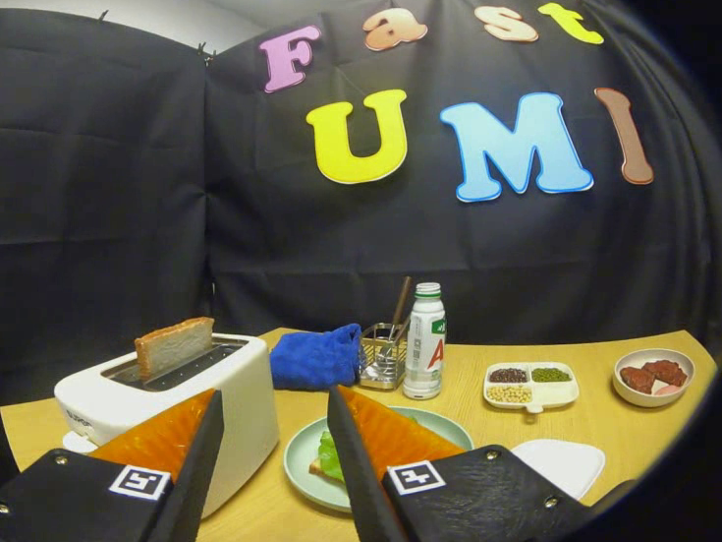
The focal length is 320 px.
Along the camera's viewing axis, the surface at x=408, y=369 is 49.7 centimetres out.
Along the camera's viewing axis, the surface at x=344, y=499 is 23.7 centimetres out.
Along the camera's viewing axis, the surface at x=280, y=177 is 98.2 centimetres out.
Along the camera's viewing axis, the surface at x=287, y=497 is 24.9 centimetres out.
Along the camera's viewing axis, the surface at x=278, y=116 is 97.8 centimetres out.
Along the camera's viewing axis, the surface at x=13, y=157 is 42.4 centimetres out.
